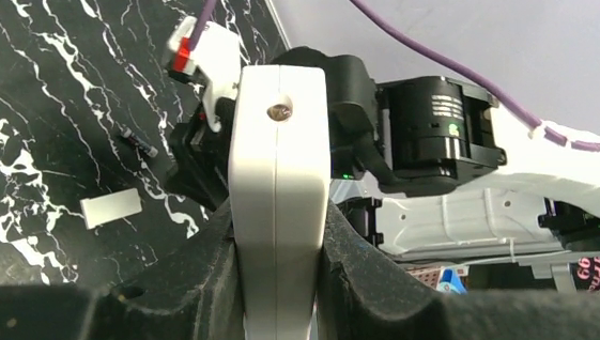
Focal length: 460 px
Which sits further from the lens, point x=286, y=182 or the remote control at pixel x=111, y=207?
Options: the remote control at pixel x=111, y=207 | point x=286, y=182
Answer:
the remote control at pixel x=111, y=207
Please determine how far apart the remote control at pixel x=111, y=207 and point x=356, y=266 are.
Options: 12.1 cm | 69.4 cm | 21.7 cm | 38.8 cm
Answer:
38.8 cm
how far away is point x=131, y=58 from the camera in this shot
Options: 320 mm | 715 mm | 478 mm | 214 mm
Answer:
478 mm
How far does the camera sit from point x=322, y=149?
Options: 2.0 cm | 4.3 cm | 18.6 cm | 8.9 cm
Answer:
8.9 cm
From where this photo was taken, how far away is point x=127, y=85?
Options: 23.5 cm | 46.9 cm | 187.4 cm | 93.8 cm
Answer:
46.9 cm
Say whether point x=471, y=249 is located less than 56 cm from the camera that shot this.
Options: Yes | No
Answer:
No
